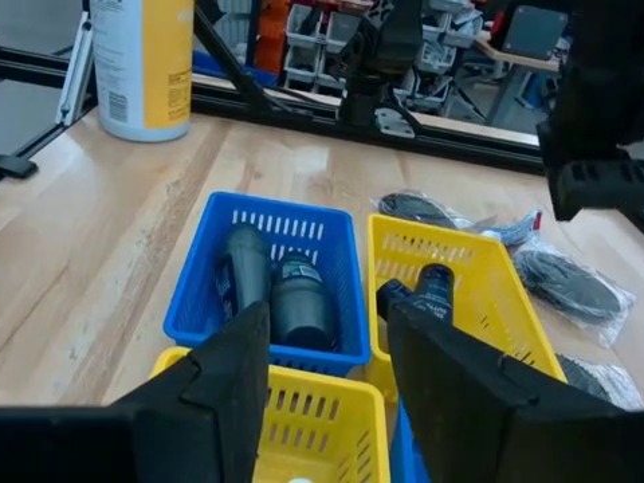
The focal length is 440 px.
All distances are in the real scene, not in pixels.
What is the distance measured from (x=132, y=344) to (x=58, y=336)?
0.155 feet

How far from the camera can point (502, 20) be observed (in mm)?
2007

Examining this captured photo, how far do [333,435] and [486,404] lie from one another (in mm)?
187

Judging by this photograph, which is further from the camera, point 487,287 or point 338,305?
point 487,287

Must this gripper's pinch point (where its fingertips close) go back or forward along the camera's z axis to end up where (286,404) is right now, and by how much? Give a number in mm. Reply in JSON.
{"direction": "forward", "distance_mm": 114}

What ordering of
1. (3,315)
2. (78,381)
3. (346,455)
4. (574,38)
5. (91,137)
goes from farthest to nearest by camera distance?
(91,137)
(574,38)
(3,315)
(78,381)
(346,455)

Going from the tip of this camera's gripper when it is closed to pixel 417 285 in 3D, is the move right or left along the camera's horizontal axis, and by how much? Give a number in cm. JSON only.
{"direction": "right", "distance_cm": 7.5}

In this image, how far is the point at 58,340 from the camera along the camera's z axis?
0.867 feet

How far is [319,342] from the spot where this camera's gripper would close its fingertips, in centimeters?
15.8

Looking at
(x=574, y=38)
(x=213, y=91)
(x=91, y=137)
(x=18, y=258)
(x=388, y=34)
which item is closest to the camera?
(x=18, y=258)

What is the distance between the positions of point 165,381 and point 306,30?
7.507 ft

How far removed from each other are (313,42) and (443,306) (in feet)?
6.66

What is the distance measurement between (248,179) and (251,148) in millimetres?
82

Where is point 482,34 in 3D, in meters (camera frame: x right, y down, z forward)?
(0.744, -0.970, 2.099)

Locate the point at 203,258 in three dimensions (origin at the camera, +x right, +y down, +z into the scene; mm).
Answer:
(-81, 11, 289)

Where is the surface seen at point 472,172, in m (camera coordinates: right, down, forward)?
(0.207, -0.096, 0.622)

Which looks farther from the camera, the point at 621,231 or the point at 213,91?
the point at 213,91

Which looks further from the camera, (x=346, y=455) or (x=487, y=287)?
(x=487, y=287)

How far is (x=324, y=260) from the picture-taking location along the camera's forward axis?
35.9 centimetres

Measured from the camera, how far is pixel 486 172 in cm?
63.1

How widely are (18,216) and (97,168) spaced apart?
106 mm

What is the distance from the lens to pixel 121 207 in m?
0.39

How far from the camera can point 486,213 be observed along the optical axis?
52.8 centimetres

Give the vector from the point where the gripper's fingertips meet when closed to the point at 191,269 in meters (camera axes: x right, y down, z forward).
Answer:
(-0.083, -0.002, 0.155)

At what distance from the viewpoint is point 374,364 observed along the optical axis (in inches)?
9.57

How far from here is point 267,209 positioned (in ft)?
1.14

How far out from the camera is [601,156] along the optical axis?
1.160ft
